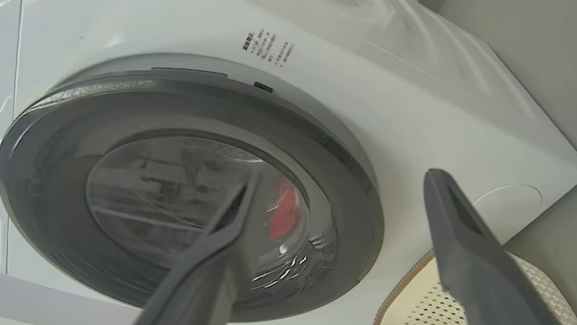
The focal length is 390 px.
Query: Does the surface at (325, 243) appear deeper in the image than the surface at (151, 11)?
1: Yes
2: No
Result: 1
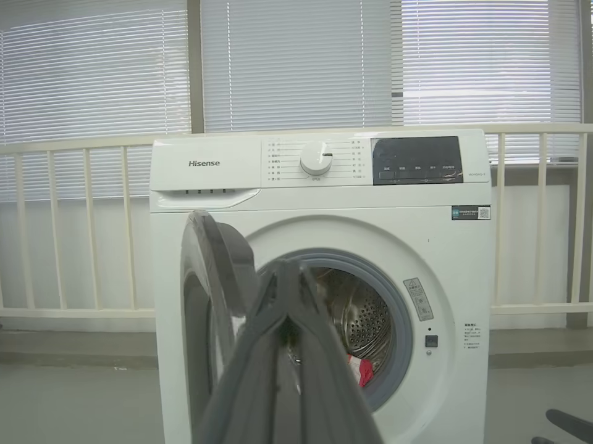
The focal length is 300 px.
Query: Does the surface at (477, 275) appear deeper in the image than the surface at (135, 221)?
1: No
2: Yes
Result: 1
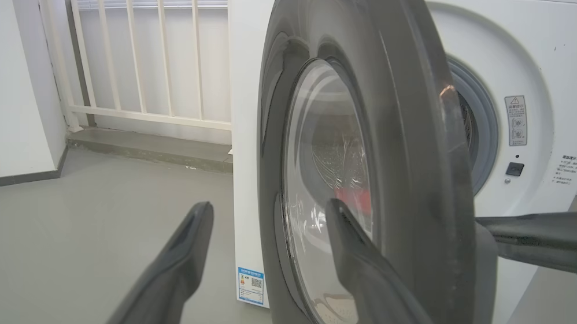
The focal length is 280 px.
Query: Does the white railing near (136, 44) appear deeper in the image than the surface at (240, 256)?
1: No
2: Yes
Result: 2
